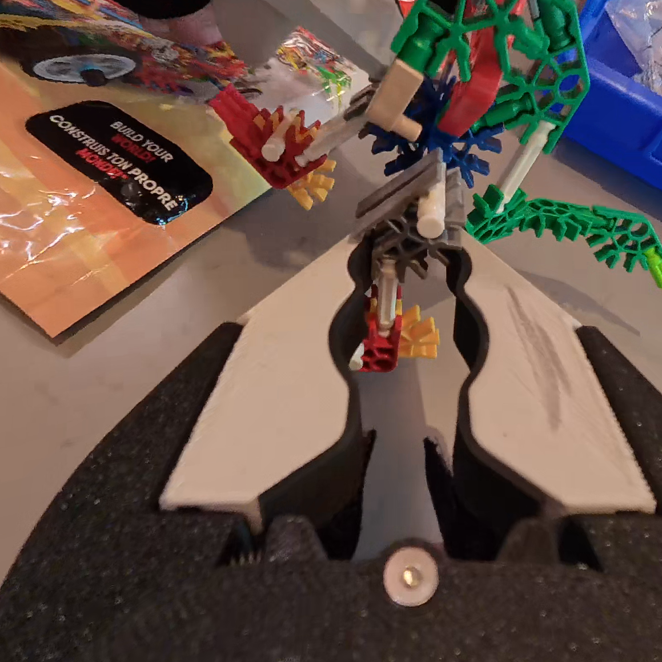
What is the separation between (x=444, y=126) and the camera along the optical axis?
0.10 meters

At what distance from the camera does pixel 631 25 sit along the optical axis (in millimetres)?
213

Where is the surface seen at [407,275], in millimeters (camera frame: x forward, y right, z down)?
(200, 37, -26)

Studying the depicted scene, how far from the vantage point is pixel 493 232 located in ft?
0.48

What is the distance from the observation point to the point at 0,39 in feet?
0.71

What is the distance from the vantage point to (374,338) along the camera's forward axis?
140 mm

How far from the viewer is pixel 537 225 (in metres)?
0.15

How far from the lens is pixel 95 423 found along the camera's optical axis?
0.551 ft

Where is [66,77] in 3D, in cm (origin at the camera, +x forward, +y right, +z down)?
(21.3, -11.0, -11.2)

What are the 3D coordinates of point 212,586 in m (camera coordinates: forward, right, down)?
(0.057, -0.011, 0.027)

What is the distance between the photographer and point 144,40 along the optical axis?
0.761 ft

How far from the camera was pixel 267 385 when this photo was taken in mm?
85
